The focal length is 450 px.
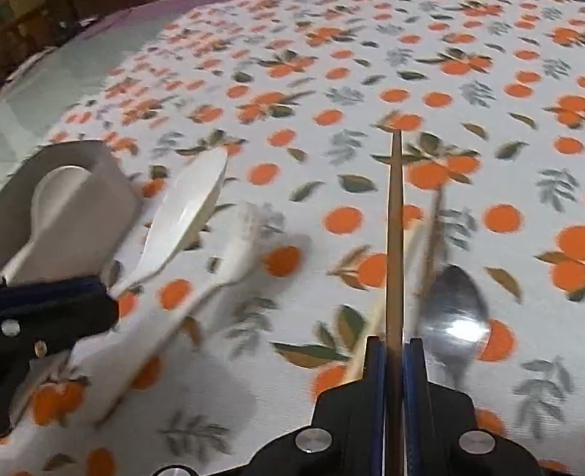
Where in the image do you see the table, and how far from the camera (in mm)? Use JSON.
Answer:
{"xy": [54, 79], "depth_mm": 741}

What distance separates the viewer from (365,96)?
1.109ft

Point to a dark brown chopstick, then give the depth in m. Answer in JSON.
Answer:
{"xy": [394, 247], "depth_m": 0.150}

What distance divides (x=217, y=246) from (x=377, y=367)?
0.176 m

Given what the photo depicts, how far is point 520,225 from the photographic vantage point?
0.211 m

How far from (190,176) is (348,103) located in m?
0.185

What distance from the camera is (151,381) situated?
0.710 ft

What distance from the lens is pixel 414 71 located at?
0.348 m

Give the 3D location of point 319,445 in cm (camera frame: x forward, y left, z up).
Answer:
(8.0, -0.4, -4.0)

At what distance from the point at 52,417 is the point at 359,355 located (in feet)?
0.595

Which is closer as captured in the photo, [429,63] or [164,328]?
[164,328]

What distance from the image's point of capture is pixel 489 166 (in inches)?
9.70

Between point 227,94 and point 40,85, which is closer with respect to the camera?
point 227,94

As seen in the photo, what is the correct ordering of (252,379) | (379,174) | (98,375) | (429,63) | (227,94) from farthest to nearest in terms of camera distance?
(227,94) > (429,63) > (379,174) > (98,375) > (252,379)

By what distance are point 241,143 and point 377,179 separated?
122 millimetres

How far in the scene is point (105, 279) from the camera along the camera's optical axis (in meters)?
0.281

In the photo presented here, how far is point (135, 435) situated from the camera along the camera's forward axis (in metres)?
0.197

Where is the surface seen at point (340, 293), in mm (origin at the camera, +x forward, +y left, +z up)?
(218, -23, -27)

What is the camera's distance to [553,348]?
0.162 m
